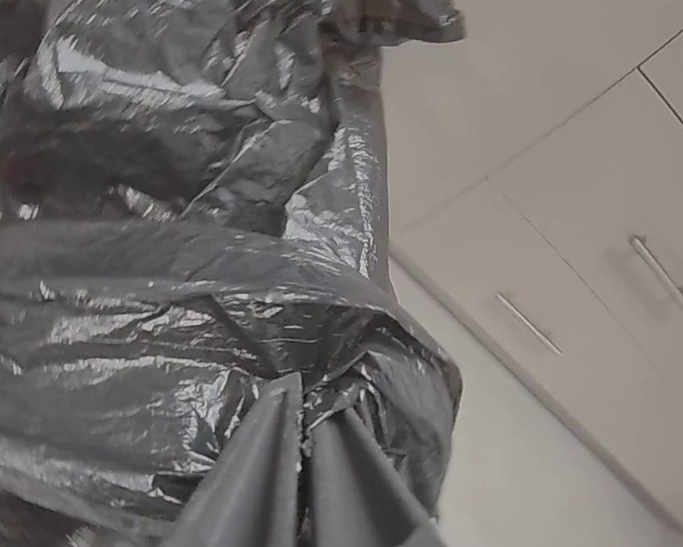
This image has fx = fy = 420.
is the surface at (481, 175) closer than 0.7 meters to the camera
yes
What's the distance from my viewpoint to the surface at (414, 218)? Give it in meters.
0.627
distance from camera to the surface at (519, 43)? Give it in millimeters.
361
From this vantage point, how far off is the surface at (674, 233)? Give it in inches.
16.4
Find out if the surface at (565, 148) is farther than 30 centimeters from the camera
yes
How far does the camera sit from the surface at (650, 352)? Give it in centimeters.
56.2
